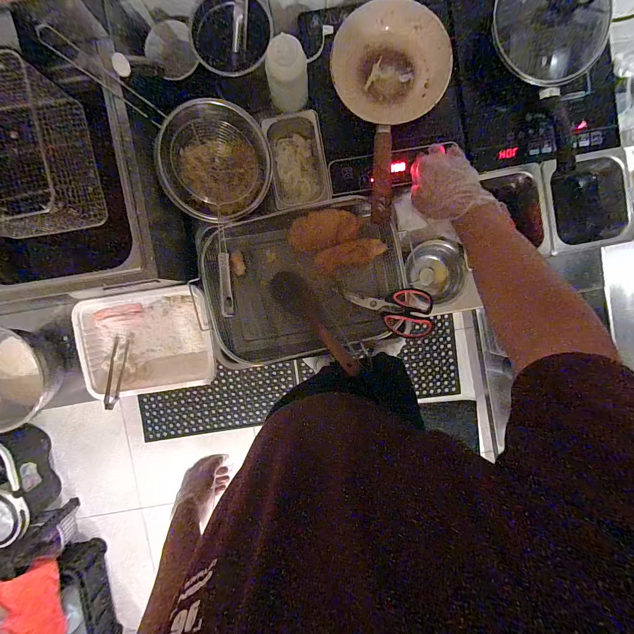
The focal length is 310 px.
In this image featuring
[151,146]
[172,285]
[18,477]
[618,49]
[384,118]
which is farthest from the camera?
[18,477]

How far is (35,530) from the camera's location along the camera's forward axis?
59.14 inches

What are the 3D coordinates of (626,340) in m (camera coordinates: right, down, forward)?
(0.681, 0.051, 0.686)

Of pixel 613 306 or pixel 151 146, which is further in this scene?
pixel 613 306

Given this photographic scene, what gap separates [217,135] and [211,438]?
179.7 centimetres

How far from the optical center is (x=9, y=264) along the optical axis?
481mm

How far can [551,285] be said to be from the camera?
1.403 feet

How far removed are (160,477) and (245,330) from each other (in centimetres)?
153.6

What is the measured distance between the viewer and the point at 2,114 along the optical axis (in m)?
0.46

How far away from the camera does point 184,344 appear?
2.160ft

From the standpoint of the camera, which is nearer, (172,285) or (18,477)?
(172,285)

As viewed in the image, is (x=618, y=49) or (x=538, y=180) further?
(x=618, y=49)

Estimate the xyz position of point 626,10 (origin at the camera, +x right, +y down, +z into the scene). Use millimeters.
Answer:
(660, -655, 665)

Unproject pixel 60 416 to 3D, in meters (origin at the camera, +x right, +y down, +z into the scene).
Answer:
(-1.228, 0.476, 1.491)

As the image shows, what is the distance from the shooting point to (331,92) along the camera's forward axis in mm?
554

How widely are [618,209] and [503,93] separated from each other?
314 millimetres

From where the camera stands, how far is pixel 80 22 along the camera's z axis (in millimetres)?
410

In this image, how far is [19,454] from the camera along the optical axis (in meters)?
1.43

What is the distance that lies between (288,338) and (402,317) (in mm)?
245

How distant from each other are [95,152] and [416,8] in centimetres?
58.8

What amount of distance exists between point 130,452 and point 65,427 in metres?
0.32

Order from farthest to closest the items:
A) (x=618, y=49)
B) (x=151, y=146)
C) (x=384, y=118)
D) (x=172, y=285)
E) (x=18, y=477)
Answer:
(x=18, y=477) > (x=618, y=49) > (x=172, y=285) > (x=384, y=118) > (x=151, y=146)

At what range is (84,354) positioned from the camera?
62.7 cm
